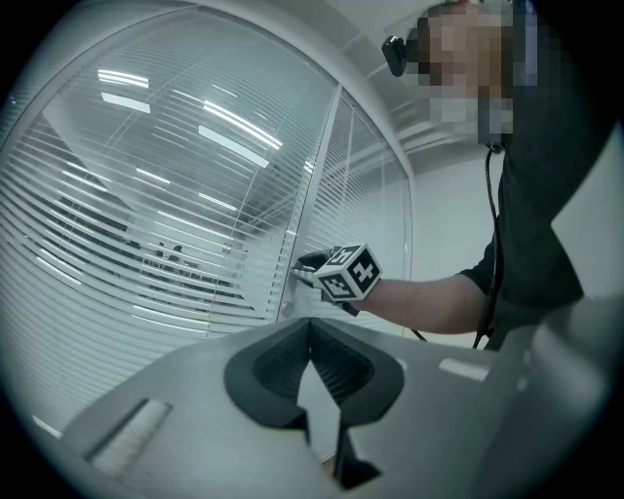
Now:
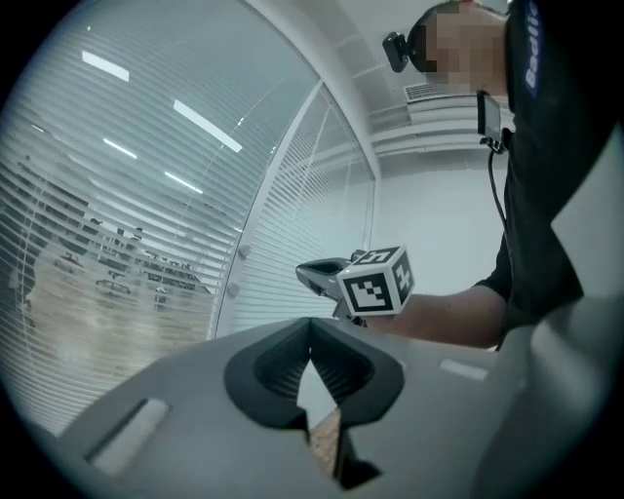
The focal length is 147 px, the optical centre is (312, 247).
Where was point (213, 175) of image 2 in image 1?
[259, 186]
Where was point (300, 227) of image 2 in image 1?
[346, 232]
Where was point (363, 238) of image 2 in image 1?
[404, 238]
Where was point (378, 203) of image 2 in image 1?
[414, 201]
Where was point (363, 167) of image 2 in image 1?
[395, 166]
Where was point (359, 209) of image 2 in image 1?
[397, 209]
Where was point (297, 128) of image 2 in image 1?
[330, 134]
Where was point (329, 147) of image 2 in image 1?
[360, 150]
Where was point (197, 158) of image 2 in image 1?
[242, 170]
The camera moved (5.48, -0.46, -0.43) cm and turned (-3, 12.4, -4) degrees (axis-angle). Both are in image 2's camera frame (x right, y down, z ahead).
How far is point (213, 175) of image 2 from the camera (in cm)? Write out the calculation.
In image 1: (259, 186)
Lens distortion: too large to triangulate
Depth: about 30.6 cm
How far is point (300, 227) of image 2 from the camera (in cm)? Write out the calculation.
In image 1: (346, 232)
Lens distortion: small
With the camera's turn undone = (346, 232) rotated by (3, -12.4, 4) degrees = (315, 226)
Disparity in x = 315 - 300 = 15 px
Pixels from centre = 315 - 312 = 3 px
Depth = (focal length * move right - pixels from centre * move ahead) / disparity = (147 * 5.48 - 3 * (-0.43)) / 15 = (805.56 - (-1.29)) / 15 = 806.85 / 15 = 53.8 cm
